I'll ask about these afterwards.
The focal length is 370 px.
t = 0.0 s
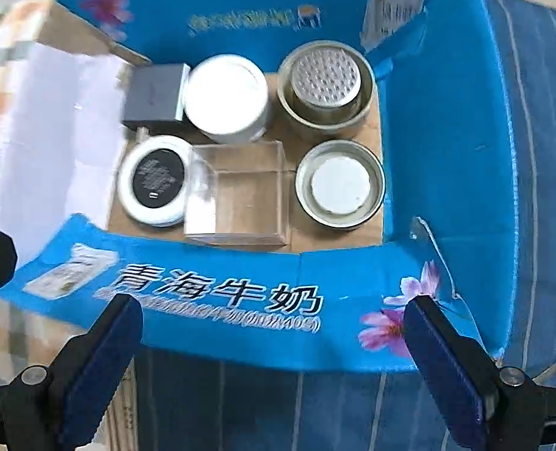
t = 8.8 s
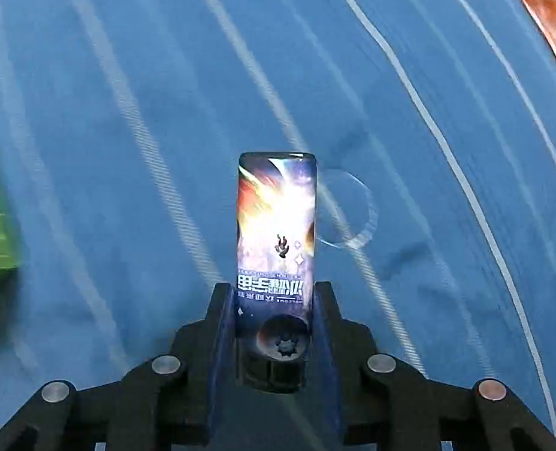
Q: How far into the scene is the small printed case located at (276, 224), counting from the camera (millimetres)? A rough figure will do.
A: 113
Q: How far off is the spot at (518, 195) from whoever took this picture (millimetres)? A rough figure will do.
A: 194
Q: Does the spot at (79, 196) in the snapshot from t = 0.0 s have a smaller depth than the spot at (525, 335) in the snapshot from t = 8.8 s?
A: No.
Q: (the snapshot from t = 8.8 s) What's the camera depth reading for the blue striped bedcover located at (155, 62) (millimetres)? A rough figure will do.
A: 196
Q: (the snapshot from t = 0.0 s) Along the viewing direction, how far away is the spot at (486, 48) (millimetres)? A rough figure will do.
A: 176
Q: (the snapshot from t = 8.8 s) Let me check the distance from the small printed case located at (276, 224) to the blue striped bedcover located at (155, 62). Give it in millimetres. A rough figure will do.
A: 146
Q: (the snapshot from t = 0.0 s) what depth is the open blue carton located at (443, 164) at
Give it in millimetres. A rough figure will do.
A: 219
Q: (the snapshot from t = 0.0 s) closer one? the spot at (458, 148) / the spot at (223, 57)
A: spot at (458, 148)
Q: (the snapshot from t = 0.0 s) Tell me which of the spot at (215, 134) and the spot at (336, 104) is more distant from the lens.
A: spot at (215, 134)
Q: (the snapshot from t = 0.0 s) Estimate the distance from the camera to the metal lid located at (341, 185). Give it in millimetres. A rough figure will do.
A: 258
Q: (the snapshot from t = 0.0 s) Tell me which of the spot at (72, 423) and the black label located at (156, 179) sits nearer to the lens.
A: spot at (72, 423)
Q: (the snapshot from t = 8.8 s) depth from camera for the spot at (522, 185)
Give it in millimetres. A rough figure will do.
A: 194
